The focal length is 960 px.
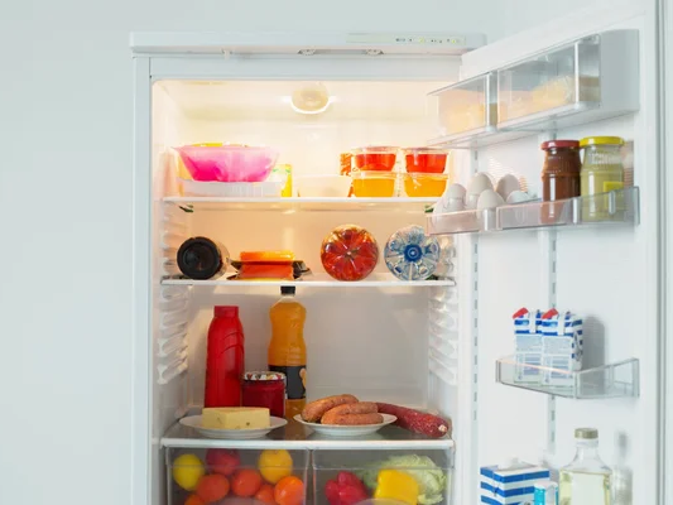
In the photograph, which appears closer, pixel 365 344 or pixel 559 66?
pixel 559 66

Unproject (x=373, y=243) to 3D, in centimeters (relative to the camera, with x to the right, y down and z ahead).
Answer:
(10, -3, 261)

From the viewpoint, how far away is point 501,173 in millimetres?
2118

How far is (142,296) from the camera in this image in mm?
2353

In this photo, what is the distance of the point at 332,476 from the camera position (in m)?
2.46

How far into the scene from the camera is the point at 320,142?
2.93 m

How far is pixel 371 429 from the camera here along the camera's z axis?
248 centimetres

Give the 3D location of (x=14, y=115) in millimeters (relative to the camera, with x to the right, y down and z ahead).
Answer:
(-911, -388, 2741)

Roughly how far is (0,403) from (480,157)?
1537mm

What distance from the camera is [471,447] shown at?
2.30 meters

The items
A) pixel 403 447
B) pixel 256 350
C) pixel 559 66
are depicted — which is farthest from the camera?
pixel 256 350

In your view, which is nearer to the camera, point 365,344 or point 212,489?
point 212,489

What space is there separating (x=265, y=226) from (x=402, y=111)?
1.76ft

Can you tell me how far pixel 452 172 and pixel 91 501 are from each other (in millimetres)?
1408

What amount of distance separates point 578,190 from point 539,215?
0.08 meters

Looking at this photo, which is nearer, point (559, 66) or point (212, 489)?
point (559, 66)

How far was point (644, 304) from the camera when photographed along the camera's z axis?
1.56m

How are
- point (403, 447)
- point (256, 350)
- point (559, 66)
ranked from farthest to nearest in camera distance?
1. point (256, 350)
2. point (403, 447)
3. point (559, 66)

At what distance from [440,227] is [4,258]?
1326 mm

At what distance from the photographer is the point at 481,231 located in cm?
200

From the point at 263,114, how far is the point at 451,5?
2.05 ft

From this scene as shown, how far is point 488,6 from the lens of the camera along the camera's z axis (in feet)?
8.78

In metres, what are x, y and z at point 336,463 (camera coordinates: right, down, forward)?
(0.00, 0.56, 2.54)
